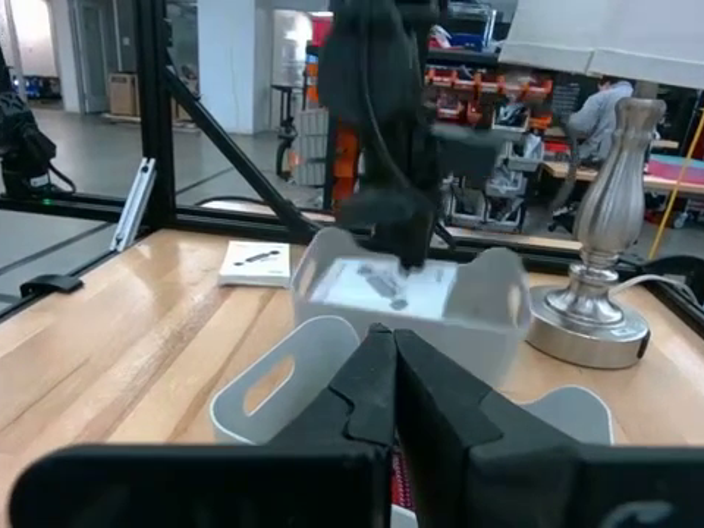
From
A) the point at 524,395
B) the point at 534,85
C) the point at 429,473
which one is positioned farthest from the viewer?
the point at 534,85

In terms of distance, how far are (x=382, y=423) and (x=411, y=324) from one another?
318mm

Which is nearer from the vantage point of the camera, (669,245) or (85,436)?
(85,436)

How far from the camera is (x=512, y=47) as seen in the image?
1.348ft

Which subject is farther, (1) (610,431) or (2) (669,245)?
(2) (669,245)

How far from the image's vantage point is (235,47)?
467.4 cm

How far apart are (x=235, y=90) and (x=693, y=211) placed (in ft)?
13.794

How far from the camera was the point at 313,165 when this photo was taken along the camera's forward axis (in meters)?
2.769

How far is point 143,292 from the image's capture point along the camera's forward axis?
528 millimetres

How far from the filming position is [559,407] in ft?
0.973

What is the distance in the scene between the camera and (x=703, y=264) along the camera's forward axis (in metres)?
0.683

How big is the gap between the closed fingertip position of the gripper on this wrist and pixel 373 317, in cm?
26.6

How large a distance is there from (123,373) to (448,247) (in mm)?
473

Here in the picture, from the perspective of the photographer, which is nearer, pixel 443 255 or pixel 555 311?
pixel 555 311

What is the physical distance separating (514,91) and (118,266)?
1.927 metres

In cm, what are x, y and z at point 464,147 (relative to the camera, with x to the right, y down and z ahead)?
(8.9, -9.3, 38.0)

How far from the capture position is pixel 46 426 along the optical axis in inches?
12.99

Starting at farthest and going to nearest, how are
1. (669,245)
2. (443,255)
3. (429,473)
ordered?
1. (669,245)
2. (443,255)
3. (429,473)

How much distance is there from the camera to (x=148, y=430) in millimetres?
336

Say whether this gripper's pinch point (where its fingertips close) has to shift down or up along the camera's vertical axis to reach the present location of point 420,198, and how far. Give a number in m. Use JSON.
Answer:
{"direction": "up", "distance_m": 0.071}

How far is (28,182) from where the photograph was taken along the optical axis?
0.742m

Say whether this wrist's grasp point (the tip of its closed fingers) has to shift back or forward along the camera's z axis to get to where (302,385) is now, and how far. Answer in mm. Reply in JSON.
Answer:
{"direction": "forward", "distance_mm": 229}

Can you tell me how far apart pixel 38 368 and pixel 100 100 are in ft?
17.906

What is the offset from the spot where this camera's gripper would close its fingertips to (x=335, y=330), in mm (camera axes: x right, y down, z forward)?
(-21, 29, 236)

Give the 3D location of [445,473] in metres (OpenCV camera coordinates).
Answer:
(0.013, 0.029, 0.065)

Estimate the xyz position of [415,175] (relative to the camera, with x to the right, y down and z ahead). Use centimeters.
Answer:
(5.0, -7.0, 37.9)

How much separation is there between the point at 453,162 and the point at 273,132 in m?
4.882
